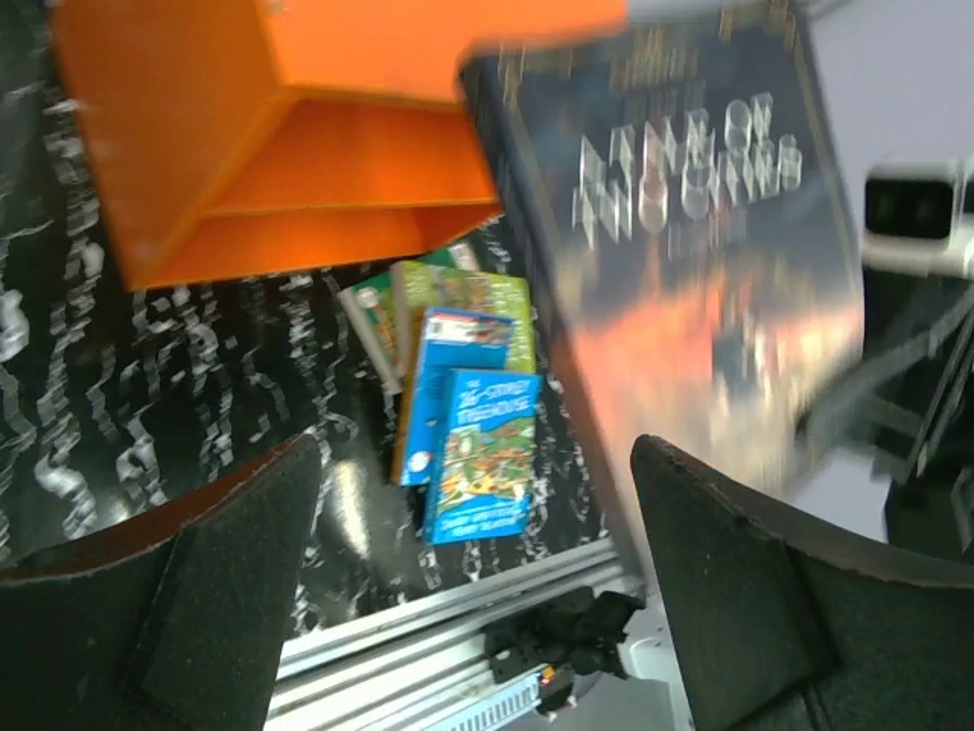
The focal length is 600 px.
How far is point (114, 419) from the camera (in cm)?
50.1
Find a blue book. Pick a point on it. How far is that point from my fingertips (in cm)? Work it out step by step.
Where the fingertips would meet: at (481, 448), depth ≈ 14.9 cm
Blue book: at (478, 498), depth ≈ 69.6 cm
Ahead = object depth - fingertip depth = 69.6 - 14.9 = 54.7 cm
Right of the fingertips ≈ -1.1 cm
Down from the fingertips ≈ 13.0 cm
Distance = sqrt(ahead^2 + right^2 + down^2) = sqrt(54.7^2 + (-1.1)^2 + 13.0^2) = 56.2 cm
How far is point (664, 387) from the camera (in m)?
0.226
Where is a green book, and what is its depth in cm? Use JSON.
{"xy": [367, 300], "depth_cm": 66.6}
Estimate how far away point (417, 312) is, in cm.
67.4
